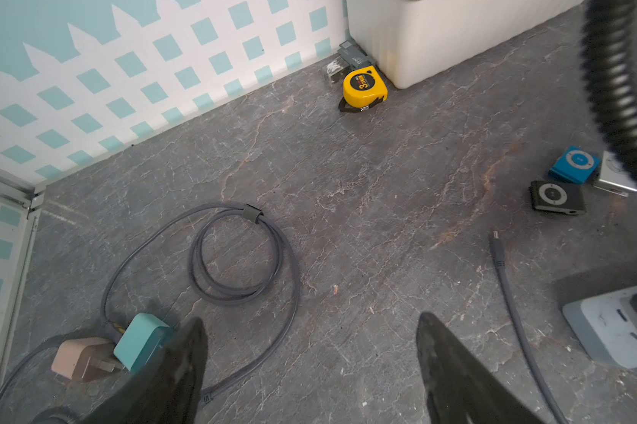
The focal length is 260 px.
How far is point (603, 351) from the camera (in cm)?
19.0
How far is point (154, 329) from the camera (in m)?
0.256
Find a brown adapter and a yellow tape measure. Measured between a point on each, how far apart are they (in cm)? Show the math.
Brown adapter: at (84, 361), depth ≈ 24.5 cm
Yellow tape measure: at (364, 86), depth ≈ 35.6 cm
Difference across the image ≈ 41.0 cm
Depth difference = 35.6 - 24.5 = 11.1 cm
Distance = sqrt(difference across the image^2 + depth difference^2) = sqrt(41.0^2 + 11.1^2) = 42.5 cm
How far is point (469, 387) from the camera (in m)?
0.065
